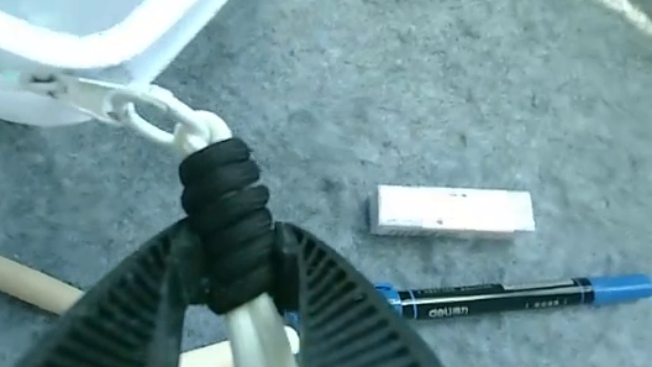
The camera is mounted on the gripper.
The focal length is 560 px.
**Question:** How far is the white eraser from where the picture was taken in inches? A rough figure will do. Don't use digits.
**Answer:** eight inches

